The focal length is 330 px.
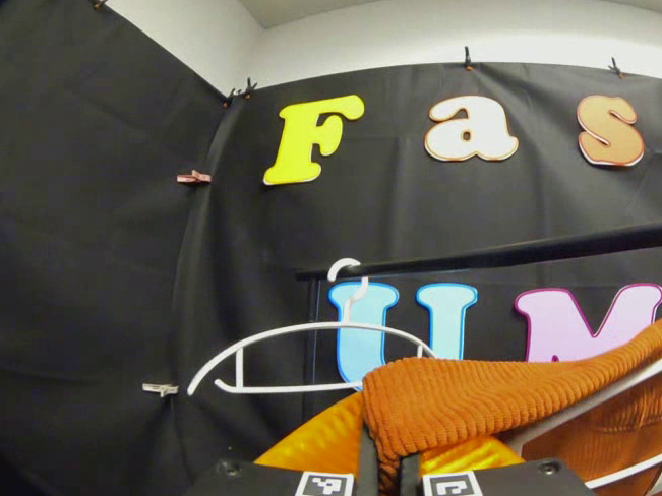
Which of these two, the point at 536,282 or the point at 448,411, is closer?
the point at 448,411

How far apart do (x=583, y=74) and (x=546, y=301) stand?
0.783 m

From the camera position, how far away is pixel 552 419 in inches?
3.54

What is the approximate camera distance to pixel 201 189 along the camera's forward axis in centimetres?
106.1

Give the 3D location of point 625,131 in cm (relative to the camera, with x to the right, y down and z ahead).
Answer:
(74.9, -35.0, 53.1)

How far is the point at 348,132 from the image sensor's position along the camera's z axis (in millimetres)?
871

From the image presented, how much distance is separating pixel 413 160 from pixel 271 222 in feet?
1.397

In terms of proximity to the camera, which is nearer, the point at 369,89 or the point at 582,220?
the point at 582,220

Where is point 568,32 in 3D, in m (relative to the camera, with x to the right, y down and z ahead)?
(1.106, -1.236, 0.927)

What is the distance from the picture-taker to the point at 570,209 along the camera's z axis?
0.575 m

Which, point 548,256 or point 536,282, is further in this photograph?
point 536,282

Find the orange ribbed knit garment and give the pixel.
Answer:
(490, 395)

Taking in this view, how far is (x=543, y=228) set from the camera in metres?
0.595

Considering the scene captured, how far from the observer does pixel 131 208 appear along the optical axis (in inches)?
33.29

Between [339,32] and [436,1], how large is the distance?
25.93 inches

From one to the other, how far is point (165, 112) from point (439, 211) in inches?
37.60

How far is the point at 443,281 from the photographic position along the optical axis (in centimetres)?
65.9

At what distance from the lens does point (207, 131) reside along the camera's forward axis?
1098mm

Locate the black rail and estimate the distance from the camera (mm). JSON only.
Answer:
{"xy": [551, 247], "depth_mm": 191}
